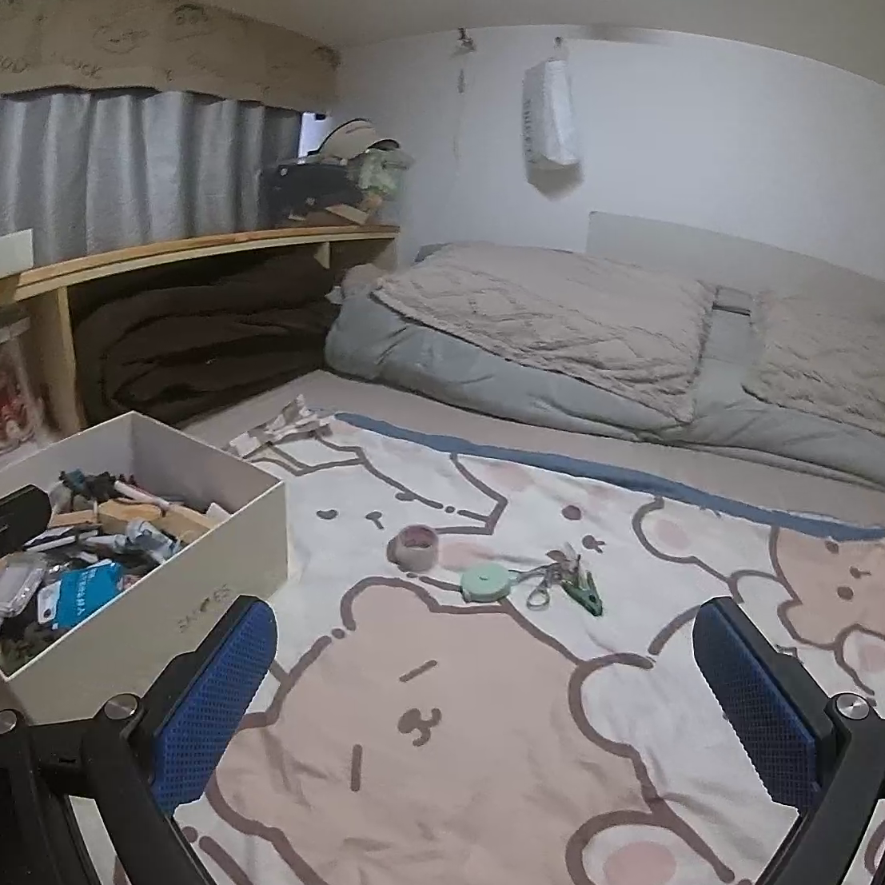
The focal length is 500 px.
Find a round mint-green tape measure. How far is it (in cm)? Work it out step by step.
Location: (484, 581)
Edges: (460, 582), (512, 582)
Apparent size = 512 - 460 = 52 px
Actual size ≈ 5.0 cm
Depth = focal length × actual size / apparent size = 500 × 5.0 / 52 = 48.1 cm
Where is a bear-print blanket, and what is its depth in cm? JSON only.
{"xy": [436, 769], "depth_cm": 28.5}
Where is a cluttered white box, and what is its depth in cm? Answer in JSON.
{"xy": [165, 614], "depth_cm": 29.5}
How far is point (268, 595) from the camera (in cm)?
43.2
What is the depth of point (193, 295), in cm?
67.1
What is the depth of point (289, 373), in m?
0.941
